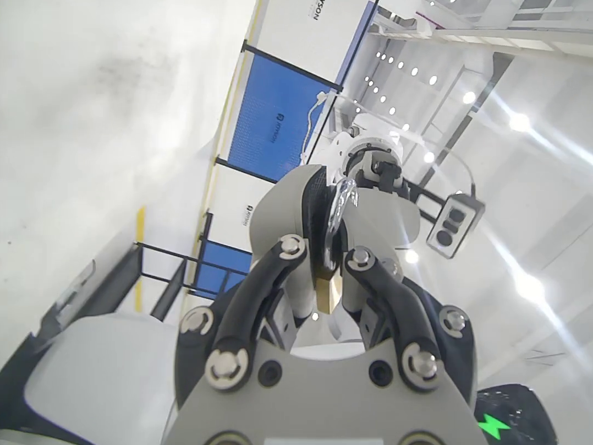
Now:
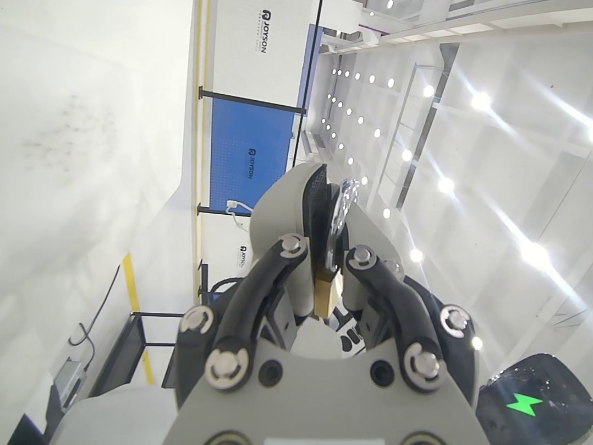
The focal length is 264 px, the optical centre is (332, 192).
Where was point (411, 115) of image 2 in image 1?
[445, 118]
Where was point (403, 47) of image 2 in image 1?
[455, 46]
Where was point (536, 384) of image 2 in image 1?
[507, 410]
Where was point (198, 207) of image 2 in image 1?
[216, 159]
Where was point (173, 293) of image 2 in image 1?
[176, 232]
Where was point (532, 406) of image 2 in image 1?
[500, 430]
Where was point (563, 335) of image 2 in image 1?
[533, 371]
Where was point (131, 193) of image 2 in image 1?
[175, 135]
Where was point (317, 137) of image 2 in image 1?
[344, 117]
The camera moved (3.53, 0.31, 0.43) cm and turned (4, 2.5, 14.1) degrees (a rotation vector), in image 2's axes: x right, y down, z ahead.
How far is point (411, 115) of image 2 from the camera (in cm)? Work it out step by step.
Match in image 1: (445, 118)
Lens distortion: small
Corrected for the turn = (445, 118) rotated by (-4, -2.5, -14.1) degrees = (411, 116)
Disparity in y = 116 - 115 = 1 px, too small to triangulate
Depth by eye: about 1113.7 cm
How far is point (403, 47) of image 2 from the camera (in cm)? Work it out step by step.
Match in image 1: (455, 46)
Lens distortion: small
Corrected for the turn = (455, 46) rotated by (-4, -2.5, -14.1) degrees = (402, 49)
Disparity in y = 49 - 47 = 2 px, too small to triangulate
Depth by eye: about 1166.5 cm
